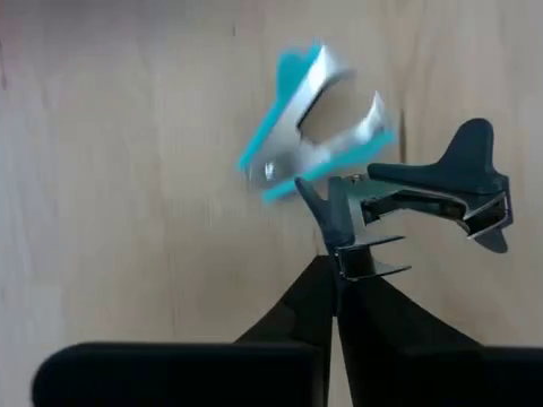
What is the distance between the camera and the teal staple remover at (285,132)? Answer in a sentence.
=> The teal staple remover at (285,132) is at a depth of 5 inches.
closest to cam between the dark staple remover at (442,193) and the point at (217,241)? Answer in a sentence.
=> Of the dark staple remover at (442,193) and the point at (217,241), nearest the camera position is the dark staple remover at (442,193).
How far apart, point to point, are the point at (217,241) and the dark staple remover at (442,193)? Answer in a sentence.
=> In the real scene, the point at (217,241) and the dark staple remover at (442,193) are separated by 3 inches, point to point.
How far from the camera would you say the point at (66,267) is? Tell me briefly.
=> The point at (66,267) sits 6 inches from the camera.
